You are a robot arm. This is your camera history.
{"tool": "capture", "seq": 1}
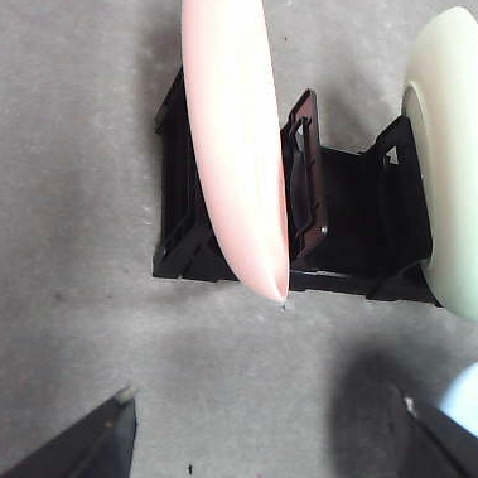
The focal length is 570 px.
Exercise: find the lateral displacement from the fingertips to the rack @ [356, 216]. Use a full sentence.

Measured left/right from the fingertips, the rack @ [356, 216] sits 2.8 inches to the right.

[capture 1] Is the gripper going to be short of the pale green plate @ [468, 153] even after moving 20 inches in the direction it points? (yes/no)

No

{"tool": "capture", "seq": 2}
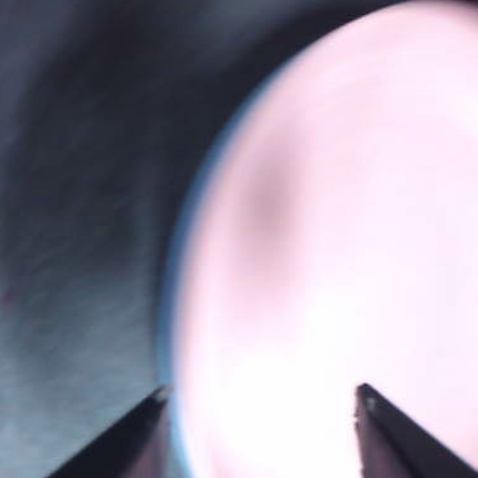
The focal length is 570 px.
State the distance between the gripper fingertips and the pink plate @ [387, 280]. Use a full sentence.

The pink plate @ [387, 280] lies roughly 4.4 inches from the fingertips.

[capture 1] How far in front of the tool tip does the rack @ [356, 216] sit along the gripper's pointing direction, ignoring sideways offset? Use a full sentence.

The fingertips would draw level with the rack @ [356, 216] after a forward move of 12.8 inches.

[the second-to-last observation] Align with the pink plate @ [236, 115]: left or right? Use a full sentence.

Compared with the jaws, the pink plate @ [236, 115] is off to the left.

